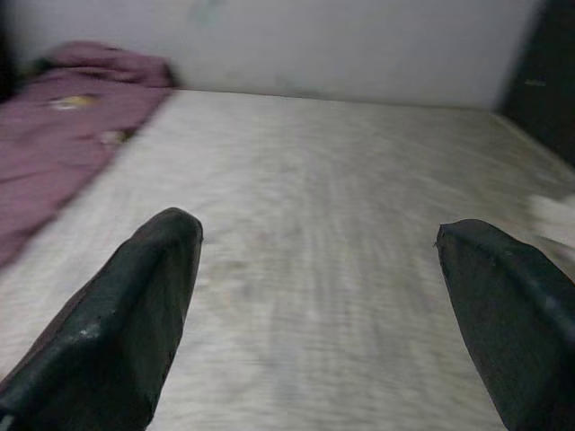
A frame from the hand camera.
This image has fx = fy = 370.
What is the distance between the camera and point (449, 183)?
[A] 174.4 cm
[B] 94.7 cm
[B]
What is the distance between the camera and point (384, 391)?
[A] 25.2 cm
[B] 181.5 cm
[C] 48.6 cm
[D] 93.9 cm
[C]
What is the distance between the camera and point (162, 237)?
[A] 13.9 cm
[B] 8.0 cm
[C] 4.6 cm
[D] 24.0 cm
[B]
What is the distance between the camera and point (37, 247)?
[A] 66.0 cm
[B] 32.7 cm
[A]
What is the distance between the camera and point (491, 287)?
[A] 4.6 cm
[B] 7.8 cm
[B]
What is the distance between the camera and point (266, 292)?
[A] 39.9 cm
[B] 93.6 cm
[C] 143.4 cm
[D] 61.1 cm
[D]
